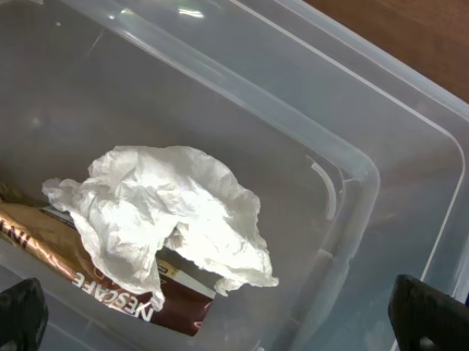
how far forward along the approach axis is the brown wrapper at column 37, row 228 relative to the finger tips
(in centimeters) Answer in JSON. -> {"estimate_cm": 8.5}
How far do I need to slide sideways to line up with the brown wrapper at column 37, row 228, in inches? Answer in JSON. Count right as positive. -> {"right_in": -3.8}
